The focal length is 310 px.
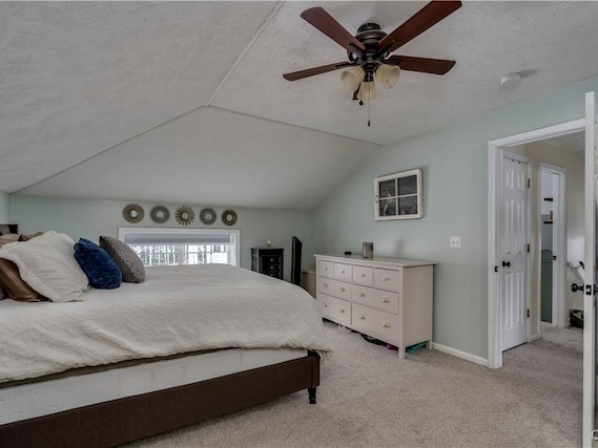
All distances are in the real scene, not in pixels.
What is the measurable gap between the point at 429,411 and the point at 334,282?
196 centimetres

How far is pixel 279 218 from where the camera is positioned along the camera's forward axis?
5.15 m

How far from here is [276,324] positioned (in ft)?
6.70

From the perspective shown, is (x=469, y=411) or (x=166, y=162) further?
(x=166, y=162)

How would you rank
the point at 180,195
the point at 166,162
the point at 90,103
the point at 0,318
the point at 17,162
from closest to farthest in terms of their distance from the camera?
the point at 0,318 → the point at 90,103 → the point at 17,162 → the point at 166,162 → the point at 180,195

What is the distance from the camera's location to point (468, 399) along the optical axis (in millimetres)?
2231

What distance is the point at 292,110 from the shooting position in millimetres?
2878

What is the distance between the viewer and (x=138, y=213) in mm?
4106

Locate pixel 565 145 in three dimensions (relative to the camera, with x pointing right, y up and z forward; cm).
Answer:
(321, 95, 373)

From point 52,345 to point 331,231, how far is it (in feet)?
13.0

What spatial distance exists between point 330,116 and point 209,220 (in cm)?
247

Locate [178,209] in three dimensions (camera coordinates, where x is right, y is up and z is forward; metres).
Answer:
(-1.71, 0.21, 4.37)

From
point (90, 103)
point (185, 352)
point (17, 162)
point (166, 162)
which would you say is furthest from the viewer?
point (166, 162)

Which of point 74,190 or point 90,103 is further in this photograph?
point 74,190

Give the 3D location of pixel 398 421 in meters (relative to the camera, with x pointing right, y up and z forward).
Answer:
(0.63, -1.25, 1.96)

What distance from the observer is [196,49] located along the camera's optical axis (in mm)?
1826

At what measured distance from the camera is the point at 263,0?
1.50 metres

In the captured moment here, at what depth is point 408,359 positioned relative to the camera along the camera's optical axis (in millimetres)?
2953

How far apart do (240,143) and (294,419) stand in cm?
269

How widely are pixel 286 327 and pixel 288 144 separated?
228cm

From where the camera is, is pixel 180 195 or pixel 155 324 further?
pixel 180 195

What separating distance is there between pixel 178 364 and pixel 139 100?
6.10 ft

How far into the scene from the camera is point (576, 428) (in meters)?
1.90
